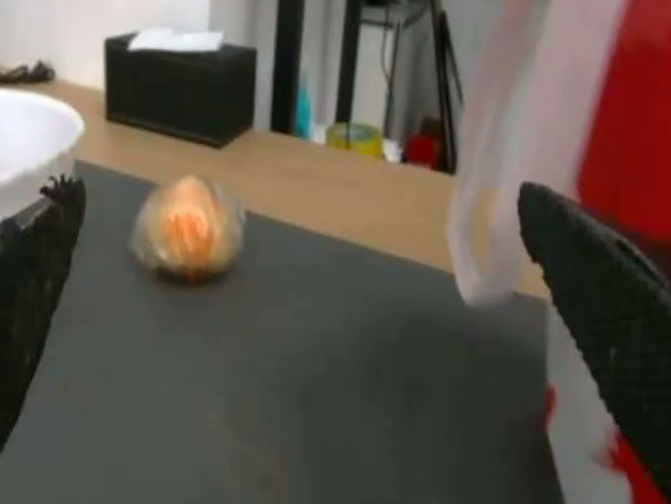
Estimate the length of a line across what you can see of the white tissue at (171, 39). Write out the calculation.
Actual size ≈ 13.0 cm
Endpoints: (132, 39), (222, 41)
Apparent size = √((222 − 132)² + (41 − 39)²) = 90 px
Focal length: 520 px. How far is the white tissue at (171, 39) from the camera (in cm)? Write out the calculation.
Depth = focal length × actual size ÷ apparent size = 520 × 13.0 ÷ 90 = 75.1 cm
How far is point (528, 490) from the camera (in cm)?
29.8
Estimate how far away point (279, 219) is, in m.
0.567
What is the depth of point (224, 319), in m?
0.412
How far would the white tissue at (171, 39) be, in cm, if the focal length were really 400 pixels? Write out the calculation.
Depth = focal length × actual size ÷ apparent size = 400 × 13.0 ÷ 90 = 57.8 cm
